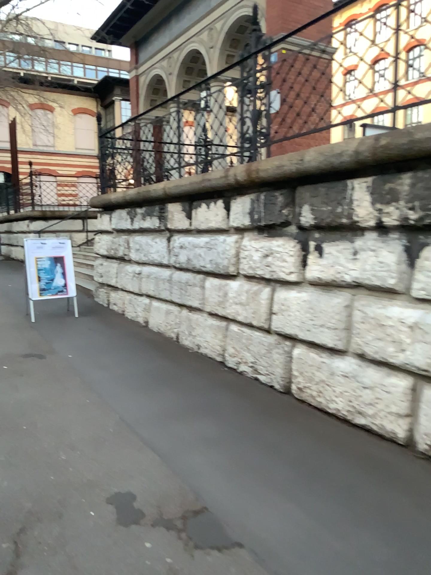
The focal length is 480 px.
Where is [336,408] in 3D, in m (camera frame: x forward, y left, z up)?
(3.40, -0.87, -0.91)

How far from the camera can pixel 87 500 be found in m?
2.49

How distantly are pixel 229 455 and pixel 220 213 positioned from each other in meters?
2.59

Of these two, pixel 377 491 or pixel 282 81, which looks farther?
pixel 282 81

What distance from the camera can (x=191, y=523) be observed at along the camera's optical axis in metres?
2.32

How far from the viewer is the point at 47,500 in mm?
2488

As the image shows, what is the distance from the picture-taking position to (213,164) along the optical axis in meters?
4.91

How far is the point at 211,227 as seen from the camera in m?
4.95

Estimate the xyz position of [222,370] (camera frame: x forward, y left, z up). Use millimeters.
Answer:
(4652, -75, -873)

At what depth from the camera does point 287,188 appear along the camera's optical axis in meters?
3.95

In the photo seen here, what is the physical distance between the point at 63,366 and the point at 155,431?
1.70 metres

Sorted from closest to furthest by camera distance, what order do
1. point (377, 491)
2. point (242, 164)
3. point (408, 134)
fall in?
point (377, 491) → point (408, 134) → point (242, 164)

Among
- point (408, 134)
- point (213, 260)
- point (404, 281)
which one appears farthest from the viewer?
point (213, 260)

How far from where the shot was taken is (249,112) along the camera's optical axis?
4406mm

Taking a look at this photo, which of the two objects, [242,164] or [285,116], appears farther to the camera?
[242,164]

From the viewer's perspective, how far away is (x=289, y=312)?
12.7 ft

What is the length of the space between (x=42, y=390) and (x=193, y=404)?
1295 millimetres

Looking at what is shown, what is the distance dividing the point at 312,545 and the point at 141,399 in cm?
200

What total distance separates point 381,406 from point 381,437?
0.73 ft

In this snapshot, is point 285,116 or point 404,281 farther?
point 285,116

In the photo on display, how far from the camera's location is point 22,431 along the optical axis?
329 cm

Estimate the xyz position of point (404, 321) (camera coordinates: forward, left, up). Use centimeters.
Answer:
(297, -118, -25)

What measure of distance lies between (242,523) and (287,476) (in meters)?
0.49
